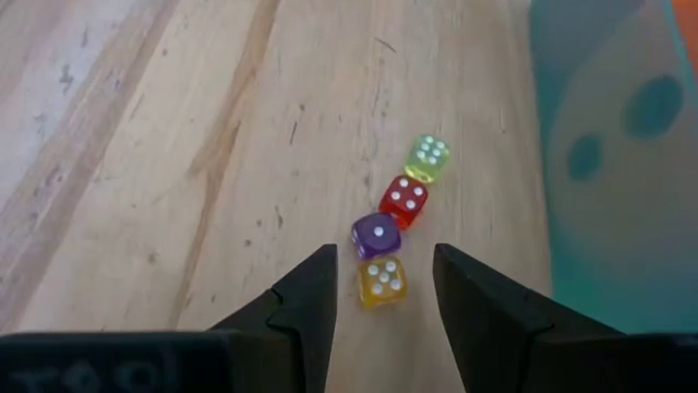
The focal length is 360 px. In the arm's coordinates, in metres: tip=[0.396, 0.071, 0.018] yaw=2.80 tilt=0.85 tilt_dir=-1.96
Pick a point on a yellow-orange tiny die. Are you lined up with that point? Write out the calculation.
Yellow-orange tiny die: pixel (381, 281)
Where the gripper would land if lowered vertically: (381, 271)
Error right in the image ≈ 0.000 m
Error up in the image ≈ -0.003 m
Image right, in the arm's axes = (cos(yaw), sin(yaw)) = (cos(2.80), sin(2.80)) = (-0.942, 0.335)
Image up, in the arm's axes = (-sin(yaw), cos(yaw)) = (-0.335, -0.942)
Move = error right · image right + error up · image up = 0.000 · (-0.942, 0.335) + (-0.003) · (-0.335, -0.942) = (0.001, 0.003) m
New position = tip + move = (0.396, 0.071) + (0.001, 0.003) = (0.397, 0.074) m
Distance to move = √(0.001² + 0.003²) = 0.003 m
Lined up (within 0.02 m)? 0.003 < 0.02, so yes
